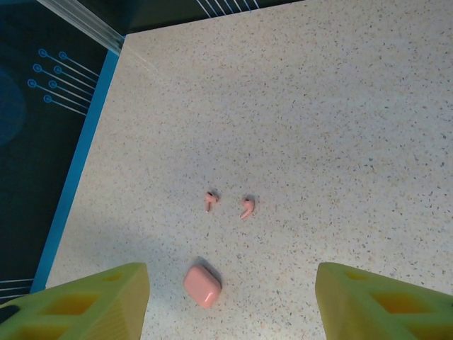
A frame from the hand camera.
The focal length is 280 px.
In the camera frame (x right, y down, z forward), what are the coordinates of the small pale mauve earbud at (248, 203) if the origin is placed at the point where the gripper's fingertips meet? Use millimeters.
Answer:
(28, 10, 307)
